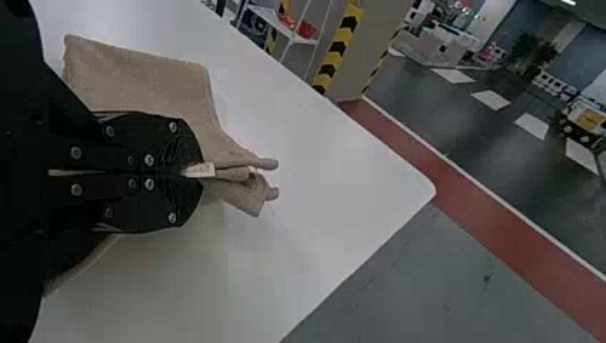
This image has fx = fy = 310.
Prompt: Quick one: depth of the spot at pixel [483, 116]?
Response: Looking through the camera, the spot at pixel [483, 116] is about 197.3in away.

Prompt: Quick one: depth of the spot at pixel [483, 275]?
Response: Looking through the camera, the spot at pixel [483, 275] is about 71.2in away.

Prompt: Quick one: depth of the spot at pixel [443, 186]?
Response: Looking through the camera, the spot at pixel [443, 186] is about 98.0in away.

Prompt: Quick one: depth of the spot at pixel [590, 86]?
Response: Looking through the camera, the spot at pixel [590, 86] is about 398.8in away.

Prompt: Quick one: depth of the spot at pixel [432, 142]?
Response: Looking through the camera, the spot at pixel [432, 142] is about 124.8in away.

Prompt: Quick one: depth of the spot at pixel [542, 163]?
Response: Looking through the camera, the spot at pixel [542, 163] is about 163.5in away.

